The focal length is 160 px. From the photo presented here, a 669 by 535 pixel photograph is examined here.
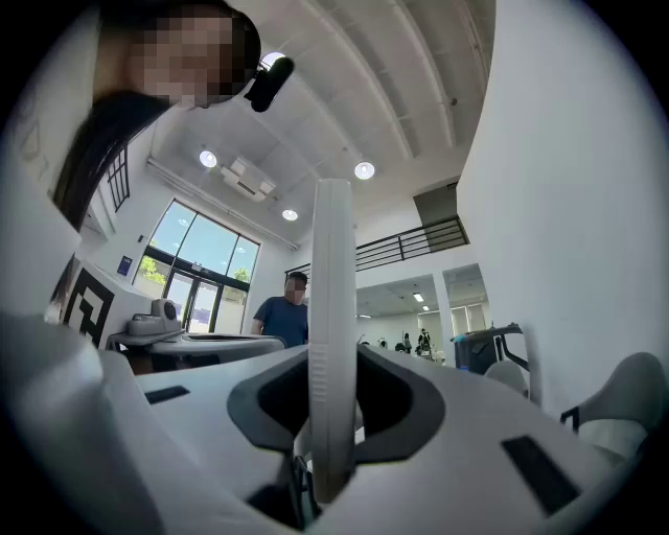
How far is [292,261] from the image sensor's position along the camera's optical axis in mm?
6526

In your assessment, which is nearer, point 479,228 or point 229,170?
point 479,228

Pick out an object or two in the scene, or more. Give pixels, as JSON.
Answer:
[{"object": "remote", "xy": [332, 312]}]

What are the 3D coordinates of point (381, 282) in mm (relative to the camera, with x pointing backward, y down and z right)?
(-3774, 368, 1060)

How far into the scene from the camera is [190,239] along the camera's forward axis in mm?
3878

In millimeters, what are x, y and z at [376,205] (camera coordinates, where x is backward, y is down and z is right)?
(-4868, -2026, 1275)

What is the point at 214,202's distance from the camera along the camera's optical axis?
4315 mm

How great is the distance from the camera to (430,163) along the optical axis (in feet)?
12.976

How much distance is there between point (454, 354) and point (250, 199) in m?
7.521

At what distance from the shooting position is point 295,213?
16.451 ft

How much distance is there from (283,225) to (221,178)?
9.851ft

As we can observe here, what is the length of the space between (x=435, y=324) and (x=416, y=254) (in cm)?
416.2

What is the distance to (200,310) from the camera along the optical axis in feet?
12.648

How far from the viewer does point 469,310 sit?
520.4 cm

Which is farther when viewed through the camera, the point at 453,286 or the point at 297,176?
the point at 297,176

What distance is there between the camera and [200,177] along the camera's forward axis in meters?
3.770

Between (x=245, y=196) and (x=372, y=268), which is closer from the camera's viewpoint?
(x=372, y=268)

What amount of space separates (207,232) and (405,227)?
20.264 ft
